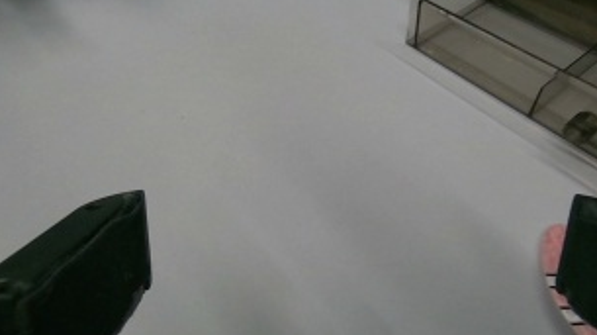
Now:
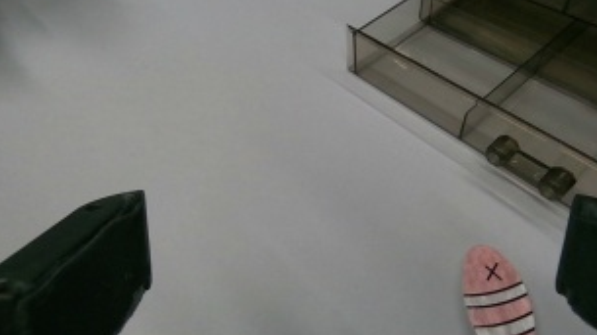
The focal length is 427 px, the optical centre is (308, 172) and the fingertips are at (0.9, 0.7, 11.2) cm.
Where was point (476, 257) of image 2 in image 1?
[555, 236]
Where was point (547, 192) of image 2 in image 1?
out of view
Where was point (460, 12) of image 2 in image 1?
out of view
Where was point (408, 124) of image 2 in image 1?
[472, 100]
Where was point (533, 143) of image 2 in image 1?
out of view
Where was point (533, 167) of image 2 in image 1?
out of view
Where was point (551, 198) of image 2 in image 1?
out of view
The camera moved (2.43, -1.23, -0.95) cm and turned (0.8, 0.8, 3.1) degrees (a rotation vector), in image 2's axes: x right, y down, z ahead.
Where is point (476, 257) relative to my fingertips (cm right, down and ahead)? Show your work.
Match in image 1: (555, 236)
Lens distortion: small
Corrected for the turn = (555, 236) rotated by (-0.8, -0.8, -3.1) degrees = (551, 228)
Parallax in x = 551 - 476 = 75 px
Pixels from centre = 551 - 308 = 243 px
Depth = (focal length * move right - pixels from centre * move ahead) / parallax = (427 * 2.43 - 243 * (-0.95)) / 75 = (1037.61 - (-230.85)) / 75 = 1268.46 / 75 = 16.9 cm
Right of the camera = (x - centre x) * depth / focal length = (476 - 308) * 16.9 / 427 = 6.6 cm
Down from the camera = (y - centre y) * depth / focal length = (257 - 172) * 16.9 / 427 = 3.4 cm
Offset = (right, down, depth) - fingertips = (6.6, 3.4, 16.9) - (0.9, 0.7, 11.2) = (5.7, 2.7, 5.7) cm
Between the fingers? no
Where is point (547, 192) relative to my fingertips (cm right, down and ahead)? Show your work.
Match in image 1: out of view, so can't triangulate
Depth by eye: about 17.0 cm
Right of the camera = (x - centre x) * depth / focal length = (547 - 308) * 17.0 / 427 = 9.5 cm
Down from the camera = (y - centre y) * depth / focal length = (192 - 172) * 17.0 / 427 = 0.8 cm
Offset = (right, down, depth) - fingertips = (9.5, 0.8, 17.0) - (0.9, 0.7, 11.2) = (8.6, 0.1, 5.8) cm
Between the fingers? no
